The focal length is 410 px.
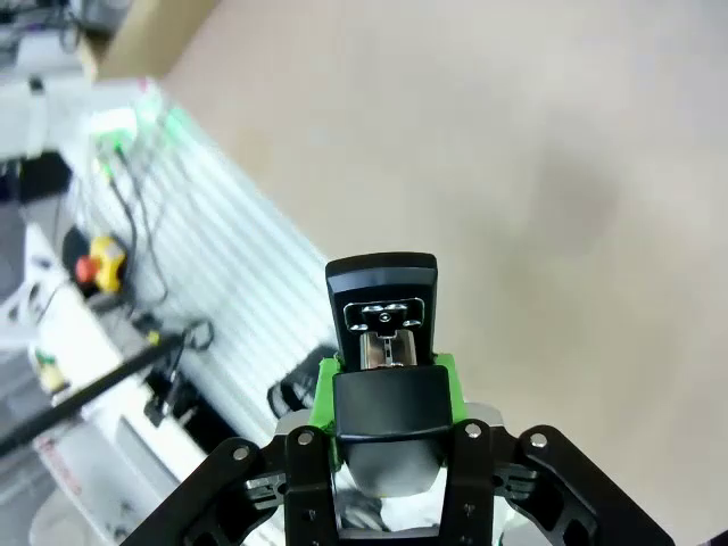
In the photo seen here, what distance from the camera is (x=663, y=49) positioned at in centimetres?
17.7

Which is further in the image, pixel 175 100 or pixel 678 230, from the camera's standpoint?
pixel 175 100

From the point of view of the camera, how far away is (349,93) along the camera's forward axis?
0.284 metres

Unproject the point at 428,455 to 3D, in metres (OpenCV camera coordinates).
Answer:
(0.018, 0.048, 0.107)

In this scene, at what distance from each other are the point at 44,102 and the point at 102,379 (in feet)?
1.320

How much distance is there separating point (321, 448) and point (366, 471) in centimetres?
2.4

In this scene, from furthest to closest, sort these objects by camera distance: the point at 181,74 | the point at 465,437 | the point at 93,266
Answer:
the point at 93,266 > the point at 181,74 > the point at 465,437

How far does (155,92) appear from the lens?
54.9 cm

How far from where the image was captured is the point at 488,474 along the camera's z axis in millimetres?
85

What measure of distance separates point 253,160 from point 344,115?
9.9 centimetres

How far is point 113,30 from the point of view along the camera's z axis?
12.02 inches

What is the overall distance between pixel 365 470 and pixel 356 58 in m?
0.269

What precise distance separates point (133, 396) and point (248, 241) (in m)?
0.398

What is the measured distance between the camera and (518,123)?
0.791ft

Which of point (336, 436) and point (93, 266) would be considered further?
point (93, 266)

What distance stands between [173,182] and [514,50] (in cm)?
54.2

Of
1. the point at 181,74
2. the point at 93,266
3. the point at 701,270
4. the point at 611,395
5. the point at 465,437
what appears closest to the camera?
the point at 465,437

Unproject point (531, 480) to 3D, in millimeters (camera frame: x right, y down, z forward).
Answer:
(42, 50, 90)

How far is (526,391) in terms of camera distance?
0.302m

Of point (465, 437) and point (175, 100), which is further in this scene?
point (175, 100)

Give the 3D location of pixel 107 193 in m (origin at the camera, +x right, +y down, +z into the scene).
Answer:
(-0.496, -0.169, 0.684)

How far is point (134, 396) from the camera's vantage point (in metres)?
0.671

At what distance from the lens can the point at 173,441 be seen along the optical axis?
0.656m
